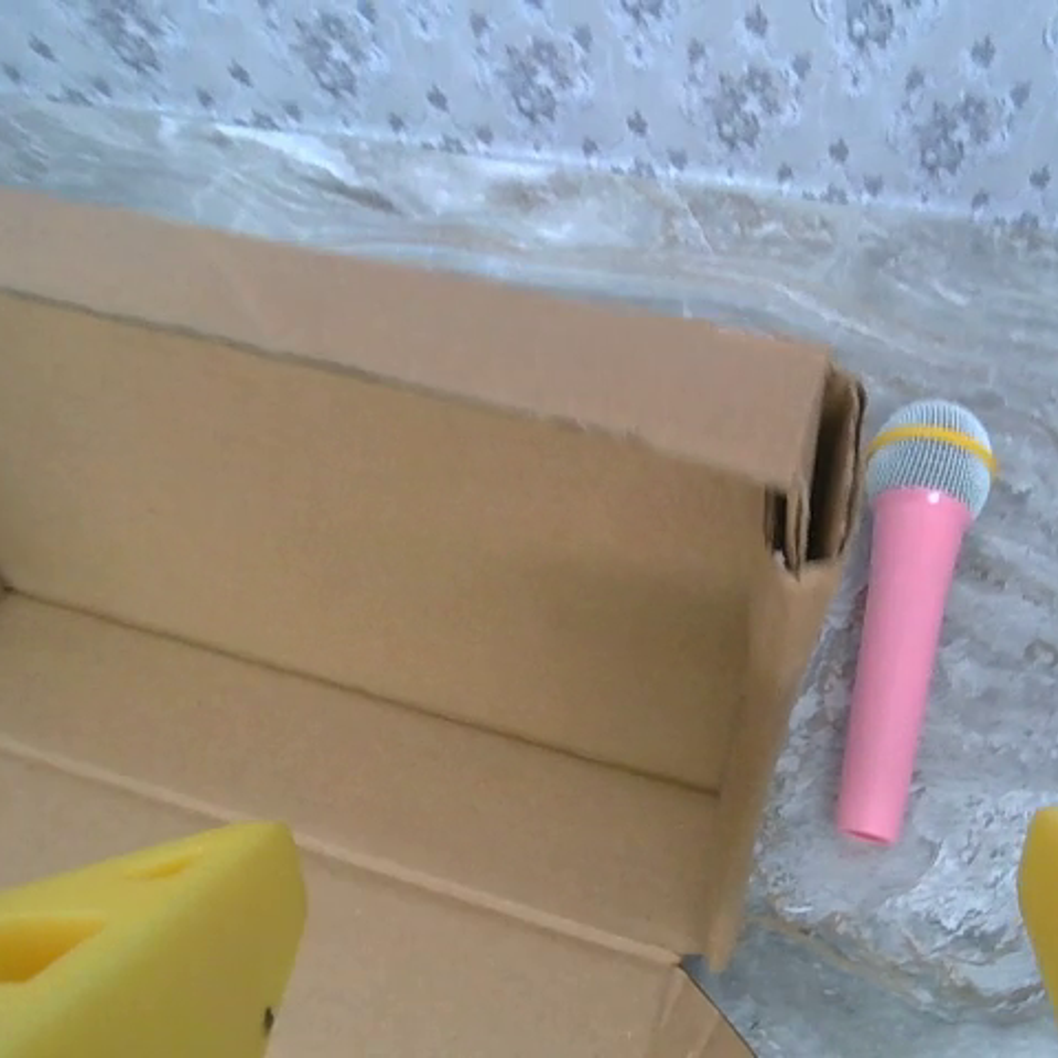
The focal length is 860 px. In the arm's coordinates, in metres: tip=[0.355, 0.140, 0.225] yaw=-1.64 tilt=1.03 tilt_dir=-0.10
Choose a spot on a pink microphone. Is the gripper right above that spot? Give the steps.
Pink microphone: pixel (909, 640)
Spot straight below the gripper: (630, 1010)
Gap right in the picture ≈ 0.102 m
Gap up in the picture ≈ 0.117 m
Picture right, in the arm's axes = (cos(yaw), sin(yaw)) = (cos(-1.64), sin(-1.64)) = (-0.069, -0.998)
Picture up, in the arm's axes = (-sin(yaw), cos(yaw)) = (0.998, -0.069)
Move = gap right * picture right + gap up * picture up = 0.102 * (-0.069, -0.998) + 0.117 * (0.998, -0.069) = (0.110, -0.110) m
Goal = tip + move = (0.355, 0.140) + (0.110, -0.110) = (0.465, 0.030) m
Distance to move = sqrt(0.110^2 + (-0.110)^2) = 0.156 m
Lined up (within 0.02 m)? 0.156 >= 0.02, so no
